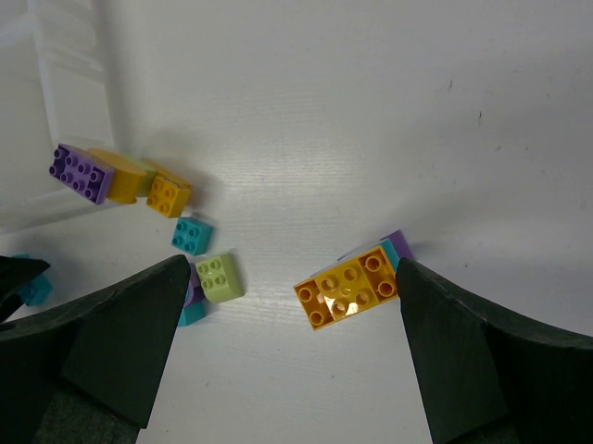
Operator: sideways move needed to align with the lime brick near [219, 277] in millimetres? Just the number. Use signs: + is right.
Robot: -79
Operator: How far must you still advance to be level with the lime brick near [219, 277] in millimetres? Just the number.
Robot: 105
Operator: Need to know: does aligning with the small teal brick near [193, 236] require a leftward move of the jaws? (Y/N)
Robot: Y
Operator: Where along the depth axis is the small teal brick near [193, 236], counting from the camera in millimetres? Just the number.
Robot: 368
